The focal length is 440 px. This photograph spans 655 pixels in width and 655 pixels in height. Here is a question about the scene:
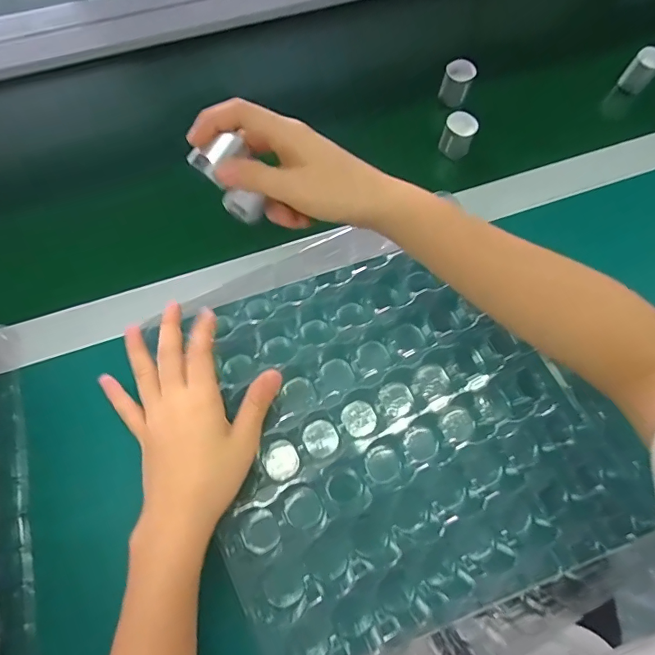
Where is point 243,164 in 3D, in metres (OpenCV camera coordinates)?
(-0.056, -0.108, 0.293)

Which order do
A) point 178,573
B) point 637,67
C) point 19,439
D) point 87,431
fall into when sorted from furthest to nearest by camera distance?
point 637,67, point 87,431, point 19,439, point 178,573

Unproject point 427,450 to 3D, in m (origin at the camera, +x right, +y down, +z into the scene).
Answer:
(0.081, 0.100, 0.361)

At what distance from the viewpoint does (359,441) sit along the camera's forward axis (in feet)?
1.196

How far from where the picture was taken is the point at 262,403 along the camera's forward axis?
0.312 m

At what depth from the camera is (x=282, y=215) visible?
0.328m

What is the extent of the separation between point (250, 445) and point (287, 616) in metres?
0.124

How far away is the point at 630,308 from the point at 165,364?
31.3cm

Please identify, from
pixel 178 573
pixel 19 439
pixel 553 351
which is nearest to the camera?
pixel 178 573

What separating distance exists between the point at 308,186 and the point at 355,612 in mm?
300

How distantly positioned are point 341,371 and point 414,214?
0.480 ft

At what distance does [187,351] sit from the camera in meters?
0.316

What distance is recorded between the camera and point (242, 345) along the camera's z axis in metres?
0.366

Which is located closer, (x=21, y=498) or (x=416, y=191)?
(x=416, y=191)

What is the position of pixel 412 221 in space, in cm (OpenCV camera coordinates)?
(5.7, -7.2, 30.1)

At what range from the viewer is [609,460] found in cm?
34.8

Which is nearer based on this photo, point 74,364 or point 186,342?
point 186,342

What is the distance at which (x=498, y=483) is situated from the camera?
0.339 m

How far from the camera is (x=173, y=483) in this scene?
0.278m

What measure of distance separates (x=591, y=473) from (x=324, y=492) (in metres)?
0.215

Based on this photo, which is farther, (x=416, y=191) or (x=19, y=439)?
(x=19, y=439)

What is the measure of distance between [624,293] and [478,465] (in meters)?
0.177

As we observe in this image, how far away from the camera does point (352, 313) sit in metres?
0.393
